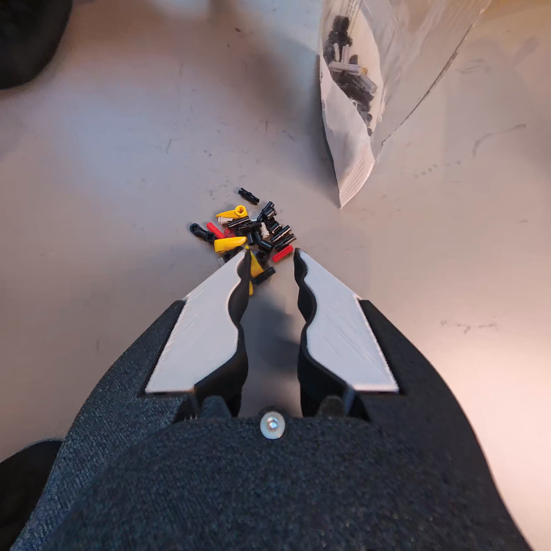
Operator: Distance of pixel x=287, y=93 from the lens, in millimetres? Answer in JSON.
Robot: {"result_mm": 180}
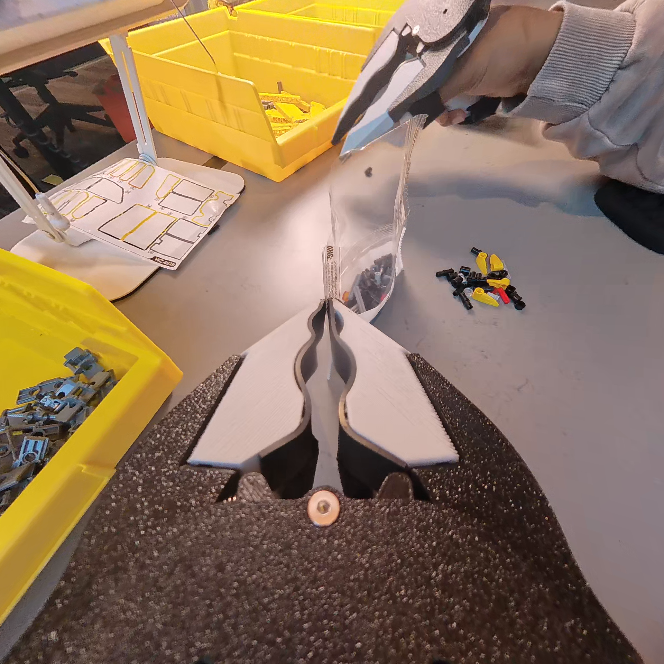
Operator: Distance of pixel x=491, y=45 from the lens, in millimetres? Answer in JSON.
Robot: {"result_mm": 234}
